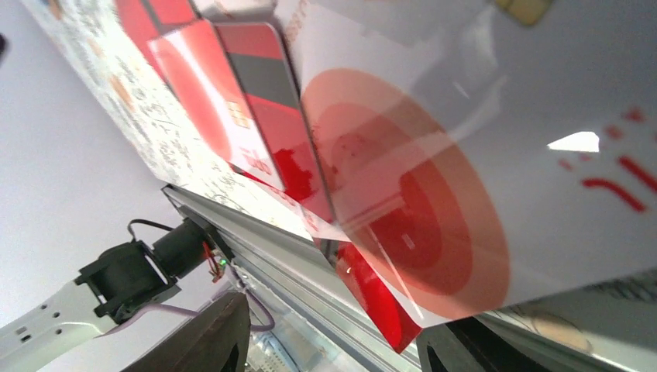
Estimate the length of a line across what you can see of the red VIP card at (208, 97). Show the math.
Physical size ~ 6.0 cm
Opposite edges: (178, 29), (239, 167)
Size in pixels = sqrt((239 - 178)**2 + (167 - 29)**2) = 151 px
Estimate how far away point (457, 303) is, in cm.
8.0
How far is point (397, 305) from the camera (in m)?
0.098
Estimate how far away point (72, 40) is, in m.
0.371
